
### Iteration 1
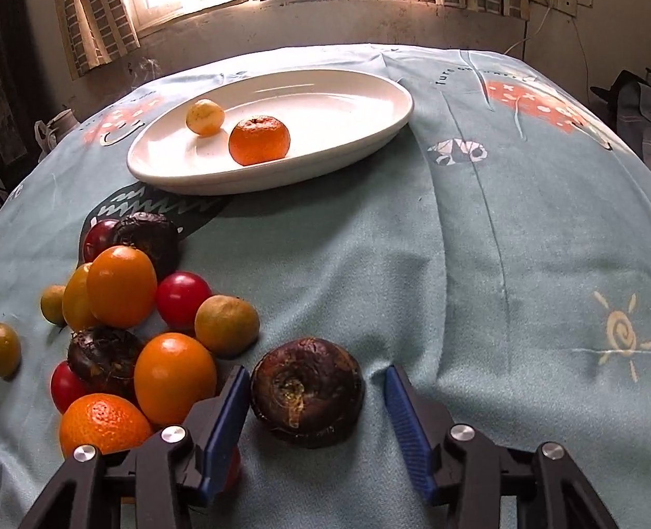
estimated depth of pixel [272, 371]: 4.2 inches

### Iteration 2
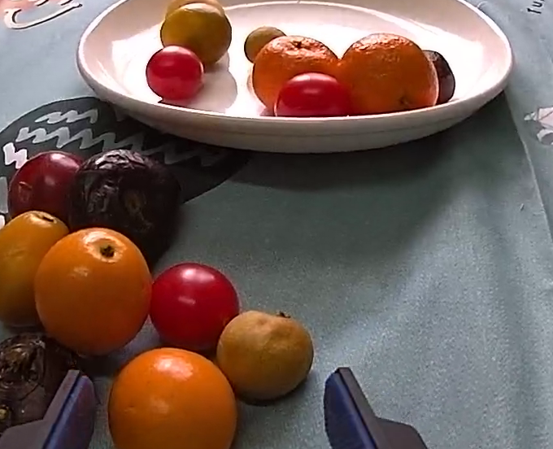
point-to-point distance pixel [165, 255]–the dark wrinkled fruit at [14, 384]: 3.1 inches
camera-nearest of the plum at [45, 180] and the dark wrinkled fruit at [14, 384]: The dark wrinkled fruit
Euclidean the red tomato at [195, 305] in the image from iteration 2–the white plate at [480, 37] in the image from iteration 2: 9.7 inches

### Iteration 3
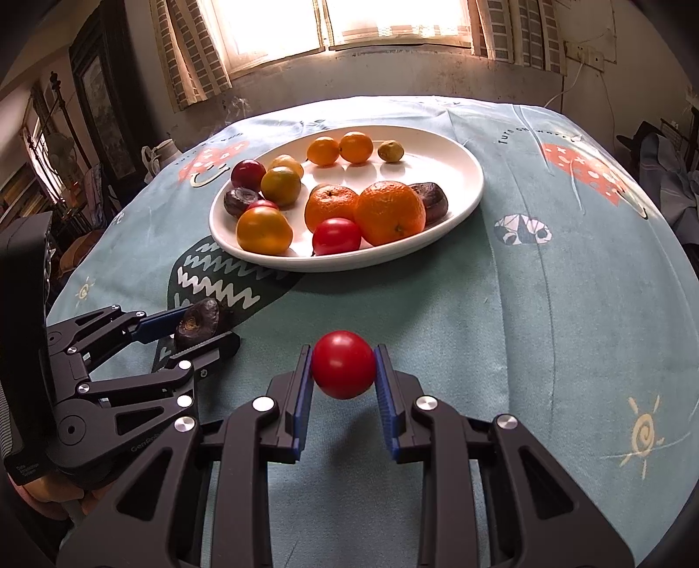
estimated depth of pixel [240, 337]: 6.6 inches
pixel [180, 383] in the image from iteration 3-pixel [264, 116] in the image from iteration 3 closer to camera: Pixel [180, 383] in the image from iteration 3
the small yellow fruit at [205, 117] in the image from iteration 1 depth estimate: 10.6 inches

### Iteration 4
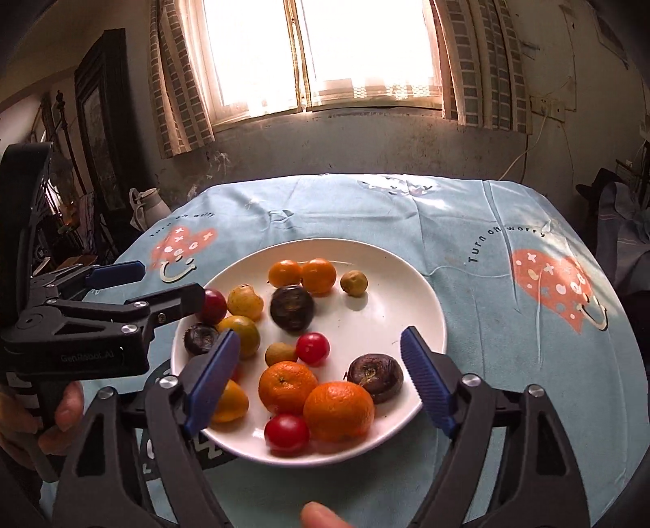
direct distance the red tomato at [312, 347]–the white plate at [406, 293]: 4.2 inches
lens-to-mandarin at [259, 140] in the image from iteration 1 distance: 8.0 inches
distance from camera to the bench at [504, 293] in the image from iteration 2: 6.1 inches
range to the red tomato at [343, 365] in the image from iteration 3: 4.1 inches
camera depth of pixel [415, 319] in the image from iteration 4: 8.4 inches
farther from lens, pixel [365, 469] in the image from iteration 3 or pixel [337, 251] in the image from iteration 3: Pixel [337, 251] in the image from iteration 3
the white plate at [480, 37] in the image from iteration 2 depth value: 11.0 inches
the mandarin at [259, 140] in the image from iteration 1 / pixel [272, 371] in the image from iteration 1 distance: 6.2 inches
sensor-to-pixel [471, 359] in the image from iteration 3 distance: 4.7 inches
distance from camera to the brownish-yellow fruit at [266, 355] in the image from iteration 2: 5.4 inches
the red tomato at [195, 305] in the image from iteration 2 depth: 5.9 inches
